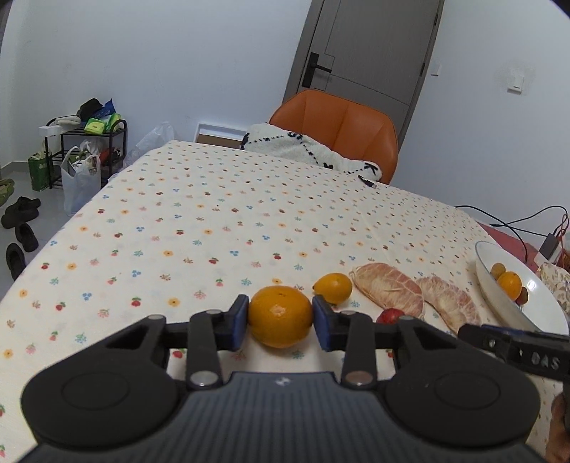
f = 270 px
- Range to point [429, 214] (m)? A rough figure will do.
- 0.5 m
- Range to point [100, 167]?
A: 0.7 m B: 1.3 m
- B
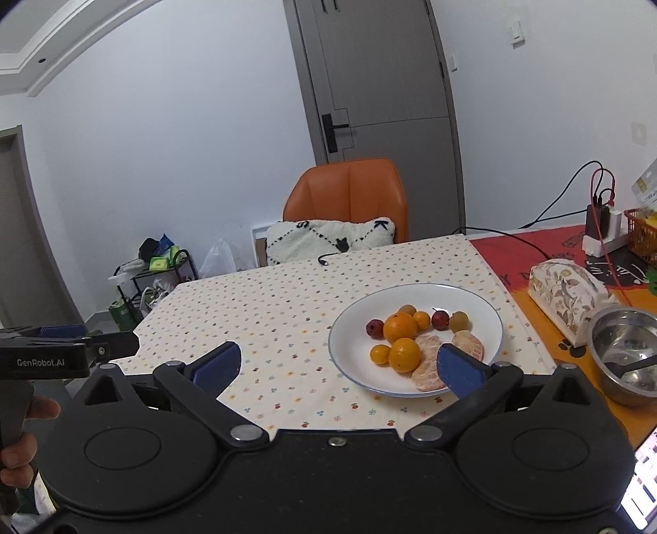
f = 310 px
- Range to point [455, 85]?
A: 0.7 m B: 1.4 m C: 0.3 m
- B
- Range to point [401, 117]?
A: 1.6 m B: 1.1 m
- A
